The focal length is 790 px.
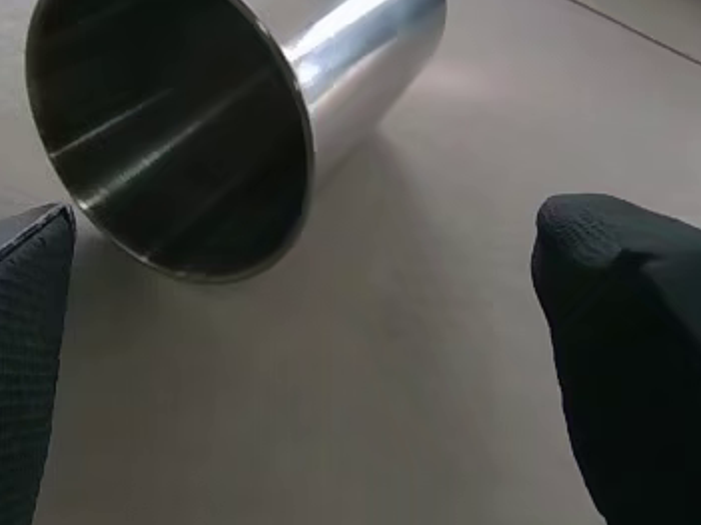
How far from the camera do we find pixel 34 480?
8.0cm

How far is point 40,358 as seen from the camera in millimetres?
82

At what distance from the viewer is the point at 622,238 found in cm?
8.4

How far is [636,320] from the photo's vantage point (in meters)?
0.08

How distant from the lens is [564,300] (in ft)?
0.31

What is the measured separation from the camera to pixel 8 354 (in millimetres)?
72
